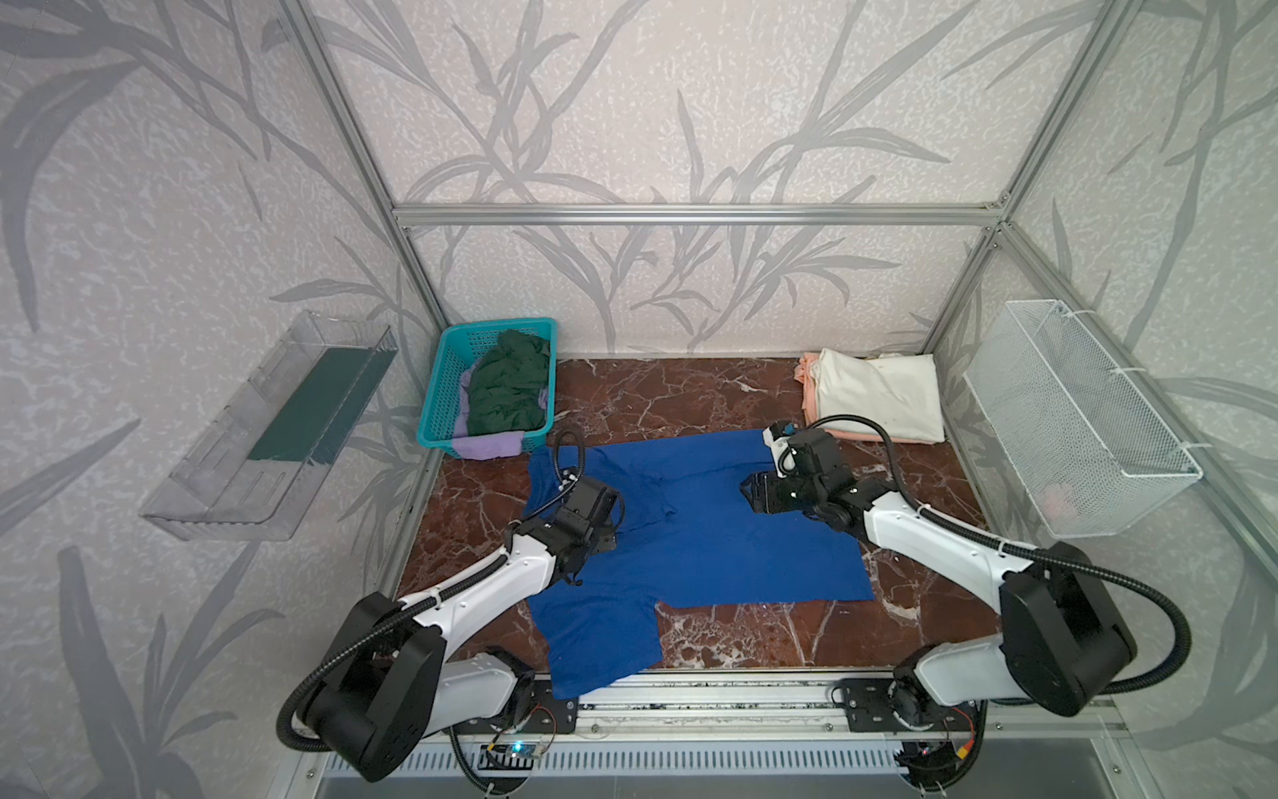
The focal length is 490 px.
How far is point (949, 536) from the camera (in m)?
0.525
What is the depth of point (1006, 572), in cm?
46.2
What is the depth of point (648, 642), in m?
0.810
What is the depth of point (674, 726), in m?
0.739
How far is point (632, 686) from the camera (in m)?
0.782
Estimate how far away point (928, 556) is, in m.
0.546
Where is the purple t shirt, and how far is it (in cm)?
(482, 447), 94.5 cm
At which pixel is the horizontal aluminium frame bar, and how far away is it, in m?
(950, 214), 0.966 m
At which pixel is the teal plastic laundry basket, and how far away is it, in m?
(458, 345), 1.177 m
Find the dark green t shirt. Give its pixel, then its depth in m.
(507, 384), 1.087 m
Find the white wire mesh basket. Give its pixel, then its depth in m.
(1081, 464), 0.789 m
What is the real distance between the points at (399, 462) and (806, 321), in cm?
98.1
